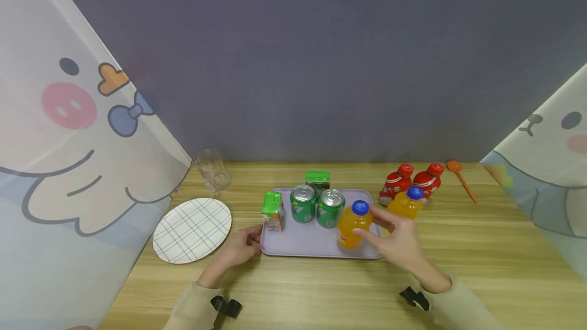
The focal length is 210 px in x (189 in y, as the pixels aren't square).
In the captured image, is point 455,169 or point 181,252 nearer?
point 181,252

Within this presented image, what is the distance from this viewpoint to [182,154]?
677mm

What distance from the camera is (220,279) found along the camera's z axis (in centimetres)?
39.7

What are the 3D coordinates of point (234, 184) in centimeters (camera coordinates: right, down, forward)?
(-20.0, 6.9, 67.4)

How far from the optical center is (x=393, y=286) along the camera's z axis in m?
0.431

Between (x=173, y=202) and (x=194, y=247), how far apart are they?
7.35 inches

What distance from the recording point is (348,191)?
63.0 cm

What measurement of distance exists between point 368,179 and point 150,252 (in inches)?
25.27

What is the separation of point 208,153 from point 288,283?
43.4 cm

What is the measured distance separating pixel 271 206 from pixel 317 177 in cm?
14.8

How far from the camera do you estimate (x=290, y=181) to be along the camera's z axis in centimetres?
67.1

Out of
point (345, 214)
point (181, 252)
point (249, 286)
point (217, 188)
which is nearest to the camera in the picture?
point (345, 214)

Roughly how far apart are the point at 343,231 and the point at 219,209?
0.357 metres

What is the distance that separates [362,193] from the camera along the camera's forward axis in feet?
2.023

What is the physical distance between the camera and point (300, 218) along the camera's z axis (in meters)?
0.541

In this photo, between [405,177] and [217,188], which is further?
[217,188]

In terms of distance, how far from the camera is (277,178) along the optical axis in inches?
26.84

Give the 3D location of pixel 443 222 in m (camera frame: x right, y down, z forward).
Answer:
(0.396, 0.169, 0.551)

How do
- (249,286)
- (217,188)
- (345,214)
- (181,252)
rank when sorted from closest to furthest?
(345,214), (249,286), (181,252), (217,188)

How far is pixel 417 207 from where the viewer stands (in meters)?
0.458

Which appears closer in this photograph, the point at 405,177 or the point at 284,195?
the point at 405,177

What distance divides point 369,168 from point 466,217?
0.962ft

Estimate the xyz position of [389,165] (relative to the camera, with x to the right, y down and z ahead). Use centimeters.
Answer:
(32.6, 0.1, 71.6)
